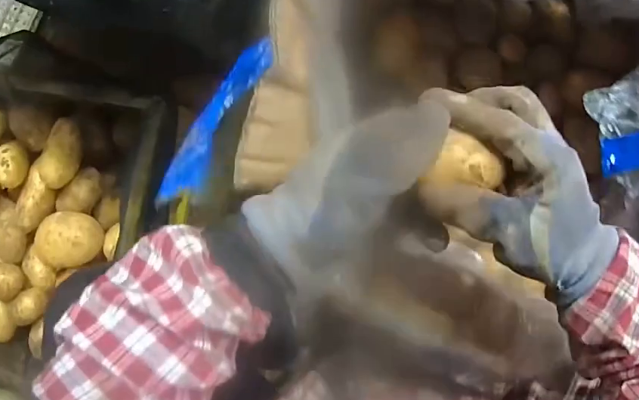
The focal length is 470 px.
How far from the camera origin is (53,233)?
0.514 m

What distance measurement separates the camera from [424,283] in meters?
0.356

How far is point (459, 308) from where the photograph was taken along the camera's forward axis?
358 millimetres

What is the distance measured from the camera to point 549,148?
0.783ft

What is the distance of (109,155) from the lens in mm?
596

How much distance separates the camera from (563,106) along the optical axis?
22.21 inches

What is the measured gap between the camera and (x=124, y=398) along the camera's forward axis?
0.720 ft

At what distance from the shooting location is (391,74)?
0.627 metres

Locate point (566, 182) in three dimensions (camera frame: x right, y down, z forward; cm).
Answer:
(13.8, -1.3, 23.7)

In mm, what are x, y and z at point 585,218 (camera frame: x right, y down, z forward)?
(154, 7, 239)

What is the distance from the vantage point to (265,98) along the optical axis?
30.3 cm
